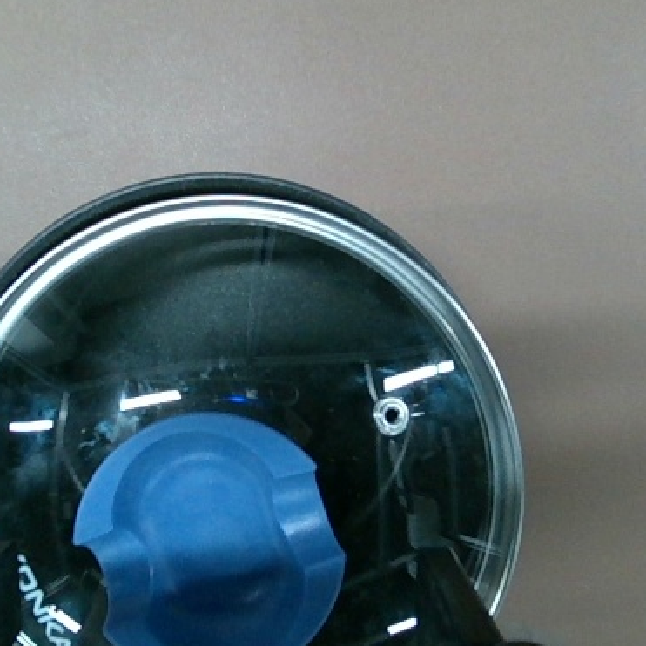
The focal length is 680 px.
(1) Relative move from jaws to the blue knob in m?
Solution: Left: 0.004 meters; up: 0.012 meters; back: 0.006 meters.
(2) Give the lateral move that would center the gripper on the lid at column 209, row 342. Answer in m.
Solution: Left: 0.005 meters.
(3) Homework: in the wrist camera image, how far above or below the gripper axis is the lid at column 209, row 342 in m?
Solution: Up: 0.047 meters.
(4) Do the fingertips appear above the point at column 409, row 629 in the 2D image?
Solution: Yes.
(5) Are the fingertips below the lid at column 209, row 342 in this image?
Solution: Yes.
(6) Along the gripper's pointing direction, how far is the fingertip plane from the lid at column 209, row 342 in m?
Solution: 0.039 meters.
